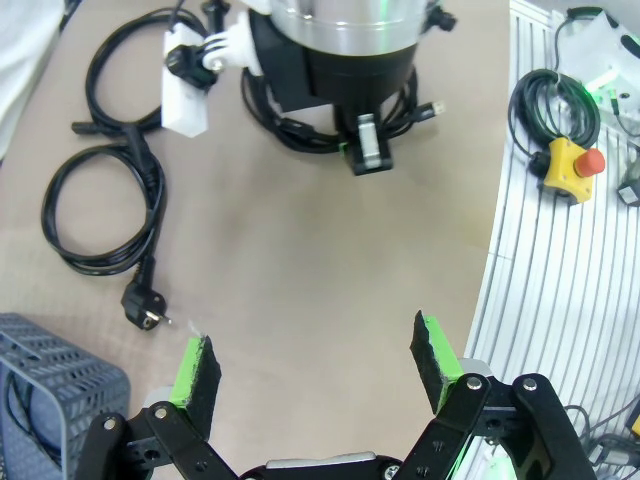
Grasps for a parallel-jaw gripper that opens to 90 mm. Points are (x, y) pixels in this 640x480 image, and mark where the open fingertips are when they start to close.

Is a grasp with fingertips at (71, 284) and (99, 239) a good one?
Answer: Yes

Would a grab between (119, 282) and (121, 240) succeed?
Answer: Yes

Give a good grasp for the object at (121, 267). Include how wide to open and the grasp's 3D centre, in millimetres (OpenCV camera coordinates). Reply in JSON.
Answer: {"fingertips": [[87, 284], [95, 245]], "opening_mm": 41, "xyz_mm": [-236, 21, 322]}

